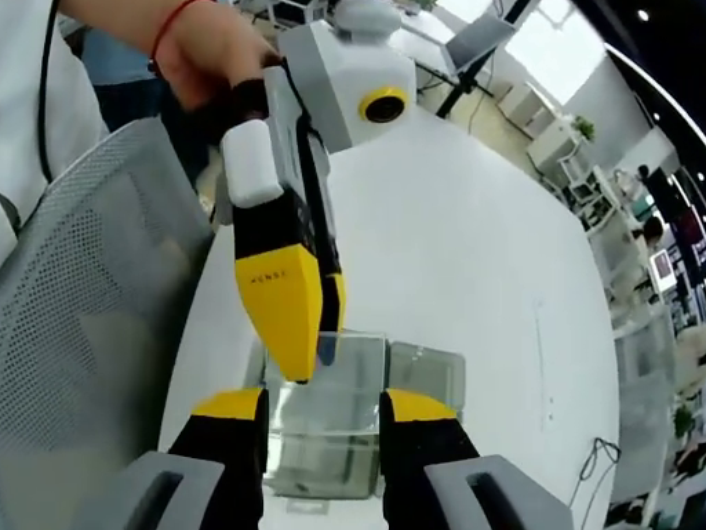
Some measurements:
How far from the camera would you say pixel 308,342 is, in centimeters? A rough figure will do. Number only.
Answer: 10
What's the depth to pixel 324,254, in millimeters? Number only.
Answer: 174
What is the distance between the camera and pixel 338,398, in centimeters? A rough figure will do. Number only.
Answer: 27
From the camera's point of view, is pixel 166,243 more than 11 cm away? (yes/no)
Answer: Yes.
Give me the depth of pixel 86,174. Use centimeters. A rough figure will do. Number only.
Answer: 13
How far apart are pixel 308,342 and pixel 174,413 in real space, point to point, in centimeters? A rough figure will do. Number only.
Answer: 21
